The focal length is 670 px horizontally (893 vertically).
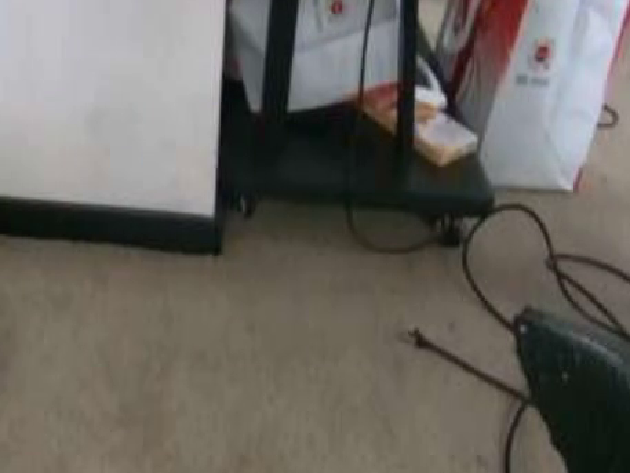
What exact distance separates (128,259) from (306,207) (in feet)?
0.992

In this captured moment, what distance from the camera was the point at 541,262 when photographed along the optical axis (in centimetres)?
109.8

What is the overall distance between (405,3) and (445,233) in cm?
27.1

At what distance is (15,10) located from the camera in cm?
78.8

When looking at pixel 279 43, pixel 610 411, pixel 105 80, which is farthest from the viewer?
pixel 279 43

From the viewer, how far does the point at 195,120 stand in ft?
2.881

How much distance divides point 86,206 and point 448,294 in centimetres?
51.9

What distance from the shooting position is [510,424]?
0.848 meters

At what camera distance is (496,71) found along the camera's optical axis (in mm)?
1141

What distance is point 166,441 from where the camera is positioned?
0.722 m

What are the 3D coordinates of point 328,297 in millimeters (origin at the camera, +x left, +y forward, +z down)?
(-19, 948, 65)

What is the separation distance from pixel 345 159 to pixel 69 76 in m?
0.430

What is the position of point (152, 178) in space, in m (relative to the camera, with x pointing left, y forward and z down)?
(0.221, 0.906, -0.060)

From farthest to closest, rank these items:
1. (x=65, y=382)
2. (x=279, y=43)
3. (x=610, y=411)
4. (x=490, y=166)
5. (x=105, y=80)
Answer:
(x=490, y=166)
(x=279, y=43)
(x=105, y=80)
(x=65, y=382)
(x=610, y=411)

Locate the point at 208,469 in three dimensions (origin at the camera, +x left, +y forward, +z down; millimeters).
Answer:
(112, 711, 190)

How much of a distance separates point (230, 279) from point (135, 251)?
0.142 meters

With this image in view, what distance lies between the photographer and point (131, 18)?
0.811 metres

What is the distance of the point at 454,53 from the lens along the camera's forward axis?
49.83 inches

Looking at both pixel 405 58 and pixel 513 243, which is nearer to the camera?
pixel 405 58

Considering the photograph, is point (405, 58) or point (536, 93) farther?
point (536, 93)

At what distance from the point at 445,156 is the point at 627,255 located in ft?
1.036

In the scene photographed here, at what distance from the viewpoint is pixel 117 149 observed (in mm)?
882

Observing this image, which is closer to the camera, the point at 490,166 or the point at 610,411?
the point at 610,411
